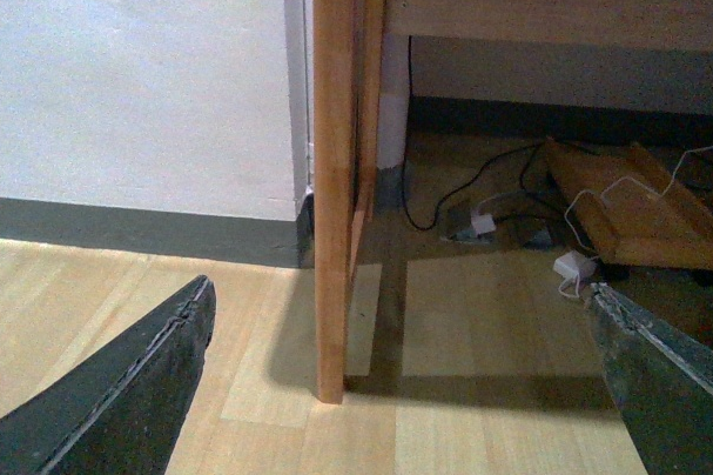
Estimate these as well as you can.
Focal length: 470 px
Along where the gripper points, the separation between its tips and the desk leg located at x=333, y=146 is 35.5 cm.
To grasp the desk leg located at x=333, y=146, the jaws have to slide left.
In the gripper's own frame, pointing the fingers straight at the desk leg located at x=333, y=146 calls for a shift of 3.3 cm left and 11.9 cm down.
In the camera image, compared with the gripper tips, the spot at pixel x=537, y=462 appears lower.
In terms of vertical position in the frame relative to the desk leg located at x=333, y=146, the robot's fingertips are further down.
